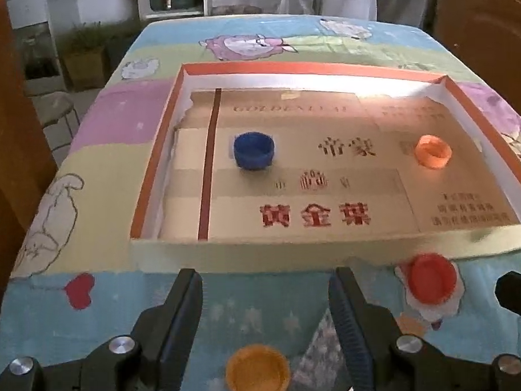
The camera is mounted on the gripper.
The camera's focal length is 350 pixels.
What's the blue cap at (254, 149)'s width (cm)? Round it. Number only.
3
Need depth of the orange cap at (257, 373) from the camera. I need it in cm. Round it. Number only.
15
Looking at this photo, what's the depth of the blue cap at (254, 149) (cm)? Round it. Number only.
26
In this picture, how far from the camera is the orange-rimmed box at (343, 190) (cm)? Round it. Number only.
25
